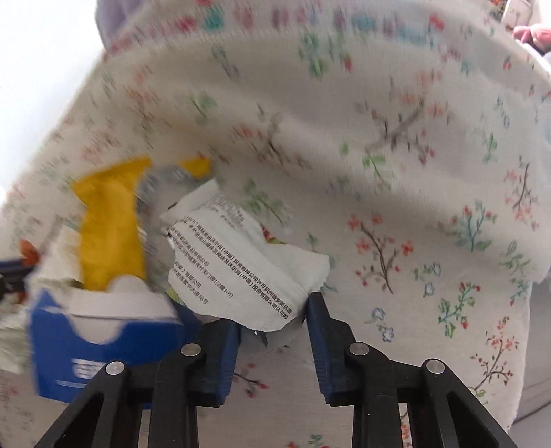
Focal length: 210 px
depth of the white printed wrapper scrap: 102 mm
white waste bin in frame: NO
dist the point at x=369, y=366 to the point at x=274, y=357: 126 mm
